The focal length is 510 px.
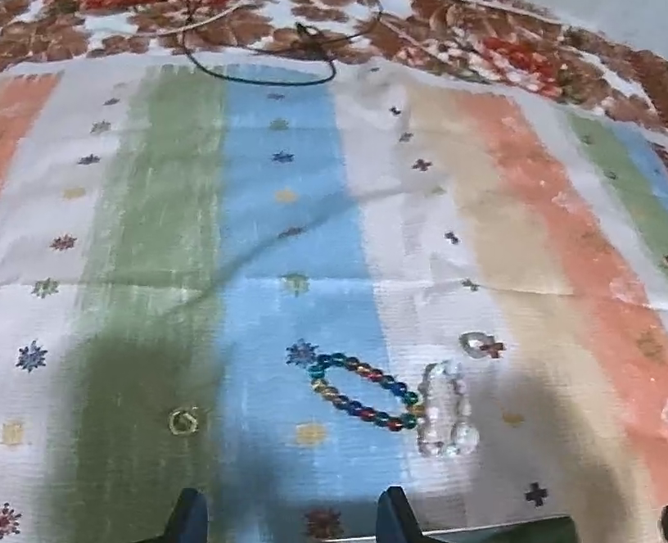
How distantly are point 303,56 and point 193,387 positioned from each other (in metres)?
0.543

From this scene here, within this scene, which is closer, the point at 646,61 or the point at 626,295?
the point at 626,295

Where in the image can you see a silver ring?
[479,344]

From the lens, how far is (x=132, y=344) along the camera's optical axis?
0.315m

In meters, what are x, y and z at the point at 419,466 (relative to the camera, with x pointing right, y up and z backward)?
(0.055, -0.118, -0.291)

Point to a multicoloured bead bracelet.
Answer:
(364, 391)

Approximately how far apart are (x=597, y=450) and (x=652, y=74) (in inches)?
38.00

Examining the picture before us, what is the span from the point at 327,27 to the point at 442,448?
2.211 feet

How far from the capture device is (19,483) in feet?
0.752

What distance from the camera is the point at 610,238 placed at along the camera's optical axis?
52.1 centimetres

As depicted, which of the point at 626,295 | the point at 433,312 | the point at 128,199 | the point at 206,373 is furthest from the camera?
the point at 626,295

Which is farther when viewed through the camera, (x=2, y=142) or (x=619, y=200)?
(x=619, y=200)

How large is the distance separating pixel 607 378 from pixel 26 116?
0.655 meters

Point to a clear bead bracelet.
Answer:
(446,409)

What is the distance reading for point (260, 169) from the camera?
472 millimetres

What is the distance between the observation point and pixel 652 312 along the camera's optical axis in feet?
1.467

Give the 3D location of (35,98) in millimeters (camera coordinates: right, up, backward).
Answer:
(-357, 236, -524)

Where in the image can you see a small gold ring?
(186, 422)

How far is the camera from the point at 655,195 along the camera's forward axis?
64.3 cm

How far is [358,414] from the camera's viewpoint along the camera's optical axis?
1.011 ft

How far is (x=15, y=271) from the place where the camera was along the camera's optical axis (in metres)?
0.339

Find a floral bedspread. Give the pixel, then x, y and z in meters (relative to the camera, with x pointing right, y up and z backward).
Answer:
(446, 20), at (0.202, 0.453, -0.805)
